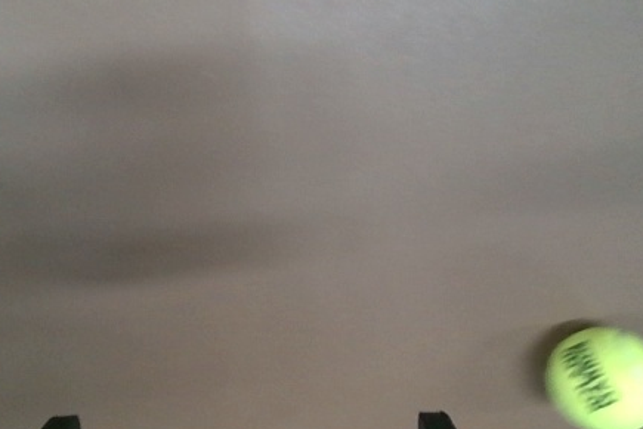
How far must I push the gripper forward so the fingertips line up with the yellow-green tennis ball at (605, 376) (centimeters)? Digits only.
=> 19.0
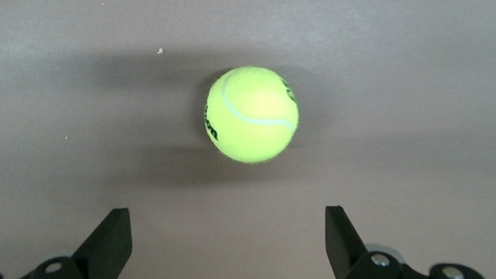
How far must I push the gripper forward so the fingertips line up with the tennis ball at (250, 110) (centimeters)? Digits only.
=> 5.9
